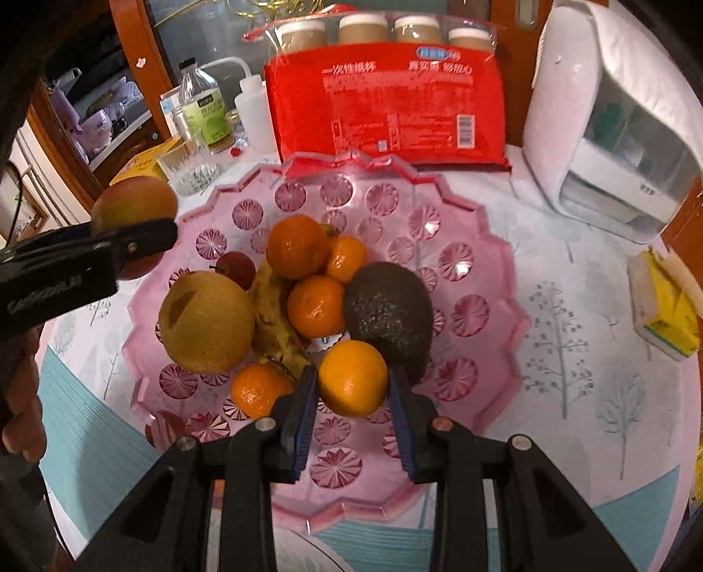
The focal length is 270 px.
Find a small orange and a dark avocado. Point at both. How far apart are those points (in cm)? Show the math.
Small orange: at (316, 314), depth ≈ 18.0 cm
Dark avocado: at (386, 300), depth ≈ 14.9 cm
Offset across the image ≈ 4.5 cm
Depth offset = 18.0 − 14.9 = 3.1 cm
Distance = √(offset across the image² + depth offset²) = √(4.5² + 3.1²) = 5.5 cm
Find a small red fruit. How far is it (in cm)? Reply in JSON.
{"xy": [237, 267], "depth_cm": 19.7}
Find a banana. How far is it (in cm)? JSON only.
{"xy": [277, 342], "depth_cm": 17.7}
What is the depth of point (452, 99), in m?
0.22
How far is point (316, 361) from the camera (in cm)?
19.6
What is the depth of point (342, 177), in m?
0.22
